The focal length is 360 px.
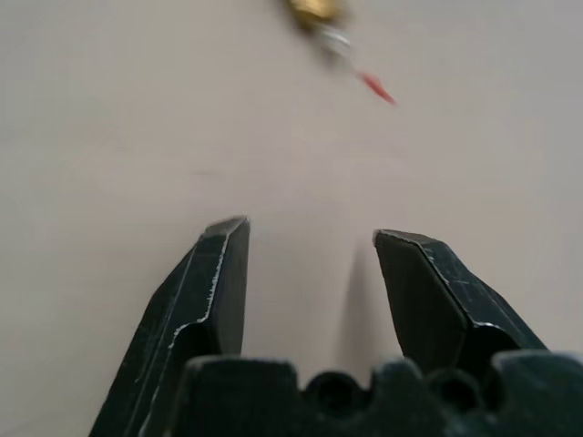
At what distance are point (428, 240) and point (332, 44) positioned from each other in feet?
0.368

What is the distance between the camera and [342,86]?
151mm

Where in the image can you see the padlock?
(313,8)

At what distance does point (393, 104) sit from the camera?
0.158 meters

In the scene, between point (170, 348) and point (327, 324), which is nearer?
point (170, 348)

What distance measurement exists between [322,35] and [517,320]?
137mm

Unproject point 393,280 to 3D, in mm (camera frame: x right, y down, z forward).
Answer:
(27, 16, 91)

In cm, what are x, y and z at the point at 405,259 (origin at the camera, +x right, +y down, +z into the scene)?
(2.7, 1.0, 8.2)

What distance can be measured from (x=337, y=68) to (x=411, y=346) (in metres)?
0.118

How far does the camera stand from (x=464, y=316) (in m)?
0.062

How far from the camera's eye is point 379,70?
16.2cm

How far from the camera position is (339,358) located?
10.2cm

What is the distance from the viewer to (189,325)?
6.0 cm

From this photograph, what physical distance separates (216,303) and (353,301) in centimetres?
5.7

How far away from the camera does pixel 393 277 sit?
0.090m

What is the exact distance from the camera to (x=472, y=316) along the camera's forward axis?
0.061 metres
